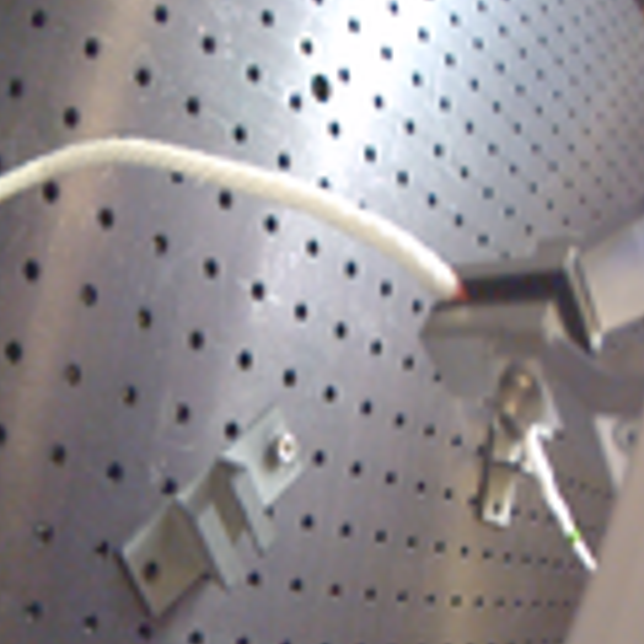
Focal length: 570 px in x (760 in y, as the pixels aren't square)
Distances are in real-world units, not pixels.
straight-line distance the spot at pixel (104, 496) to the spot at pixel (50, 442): 2.8 cm
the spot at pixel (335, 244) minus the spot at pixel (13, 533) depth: 9.1 cm
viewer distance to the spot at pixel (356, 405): 29.0 cm
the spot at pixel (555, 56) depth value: 41.4 cm
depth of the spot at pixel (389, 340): 30.3 cm
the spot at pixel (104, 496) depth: 21.4 cm
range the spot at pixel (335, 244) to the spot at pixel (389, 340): 5.1 cm
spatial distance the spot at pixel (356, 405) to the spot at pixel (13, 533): 17.2 cm
